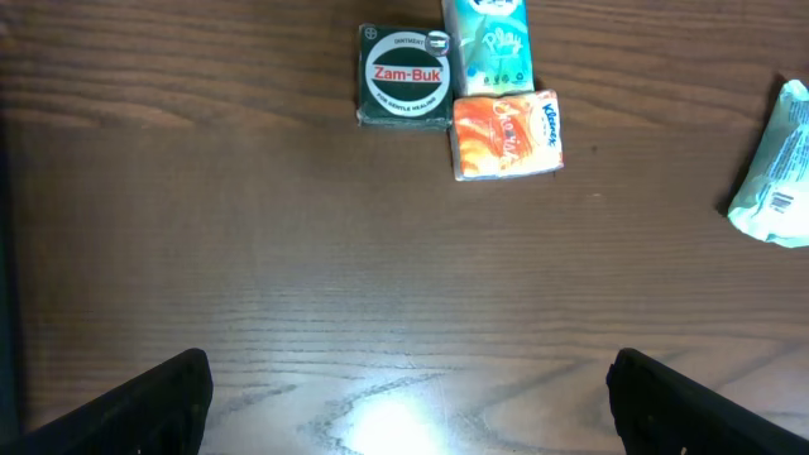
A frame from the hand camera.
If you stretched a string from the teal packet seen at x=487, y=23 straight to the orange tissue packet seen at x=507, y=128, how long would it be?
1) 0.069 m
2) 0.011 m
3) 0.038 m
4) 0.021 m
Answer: 1
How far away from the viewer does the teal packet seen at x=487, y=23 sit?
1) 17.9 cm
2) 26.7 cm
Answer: 2
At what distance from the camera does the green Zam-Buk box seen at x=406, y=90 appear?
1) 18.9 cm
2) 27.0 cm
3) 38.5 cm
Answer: 2
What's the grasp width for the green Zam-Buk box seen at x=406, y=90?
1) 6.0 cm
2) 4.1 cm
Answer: 1
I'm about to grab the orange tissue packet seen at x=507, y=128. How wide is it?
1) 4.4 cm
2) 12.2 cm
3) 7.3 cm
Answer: 3
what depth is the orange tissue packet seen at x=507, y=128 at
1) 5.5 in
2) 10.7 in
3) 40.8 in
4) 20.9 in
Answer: 2
